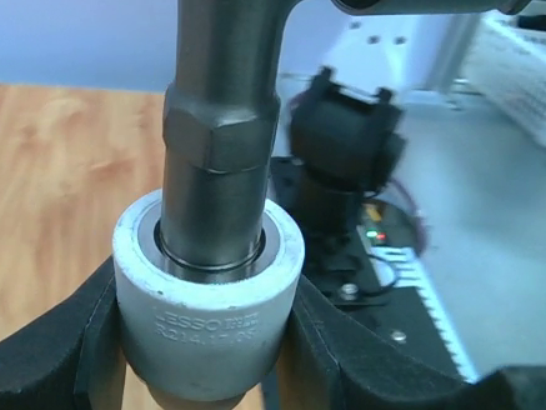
[request] Depth reading at the point at x=129, y=223?
[reply] 103 millimetres
[request] Compare the depth of the point at x=542, y=278 and the point at x=322, y=145; which is closer to the camera?
[reply] the point at x=322, y=145
[request] camera distance: the point at x=349, y=339 less than the point at x=545, y=280?
[reply] yes
[request] distance from camera to the point at x=54, y=40?
[reply] 662 millimetres
